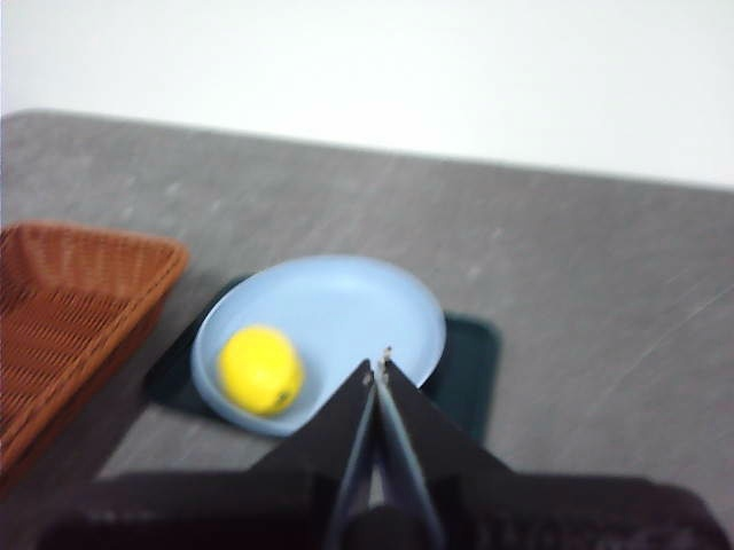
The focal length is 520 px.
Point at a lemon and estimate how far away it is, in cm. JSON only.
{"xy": [262, 369], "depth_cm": 35.4}
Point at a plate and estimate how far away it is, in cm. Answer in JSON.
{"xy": [345, 309], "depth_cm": 46.8}
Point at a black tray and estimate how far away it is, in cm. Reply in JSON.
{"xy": [465, 367], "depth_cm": 42.2}
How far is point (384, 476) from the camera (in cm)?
11.3
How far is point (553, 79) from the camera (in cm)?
66.4
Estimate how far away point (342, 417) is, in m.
0.097
